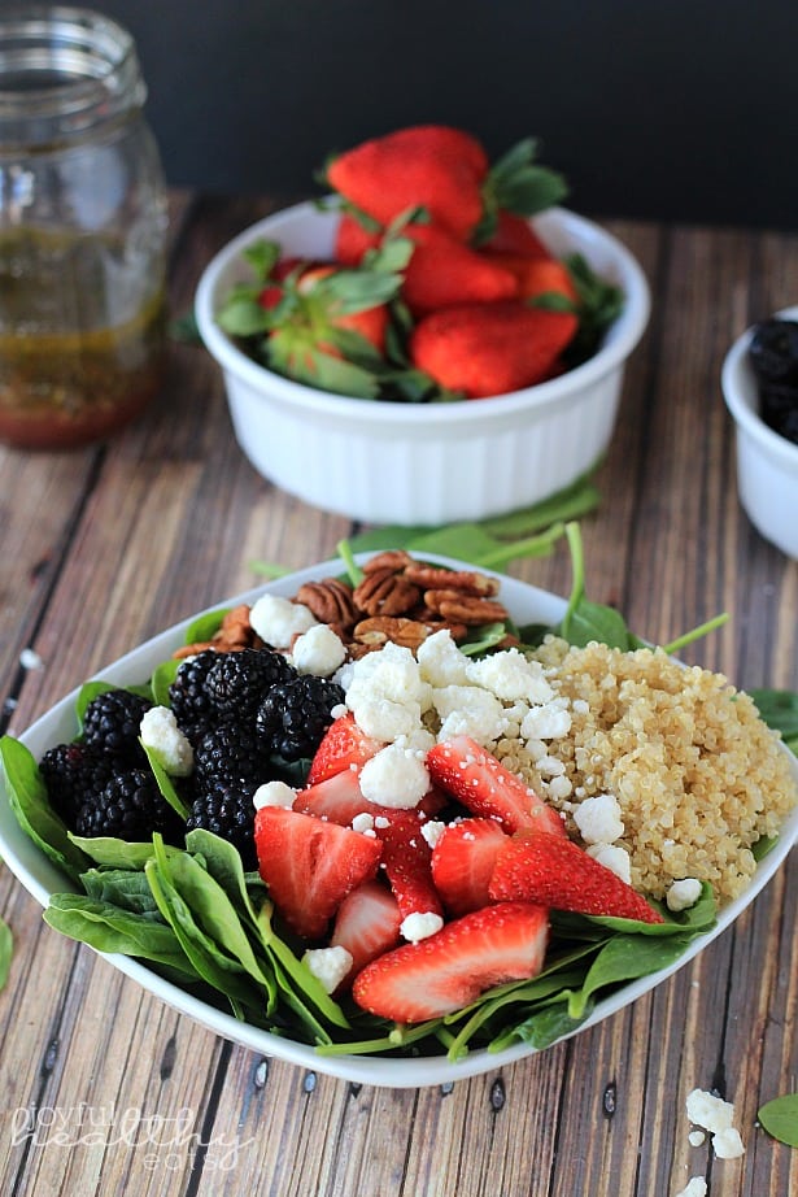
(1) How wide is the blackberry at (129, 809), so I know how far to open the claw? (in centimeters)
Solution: Somewhere near 2 centimeters.
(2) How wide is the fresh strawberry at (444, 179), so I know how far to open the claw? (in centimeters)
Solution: Somewhere near 3 centimeters.
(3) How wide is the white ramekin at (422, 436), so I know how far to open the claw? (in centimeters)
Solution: Somewhere near 13 centimeters.
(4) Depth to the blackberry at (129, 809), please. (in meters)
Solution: The camera is 0.53 meters from the blackberry at (129, 809).
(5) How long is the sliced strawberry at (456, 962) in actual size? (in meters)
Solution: 0.05 meters.
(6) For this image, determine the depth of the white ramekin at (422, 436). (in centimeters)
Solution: Maybe 66 centimeters.
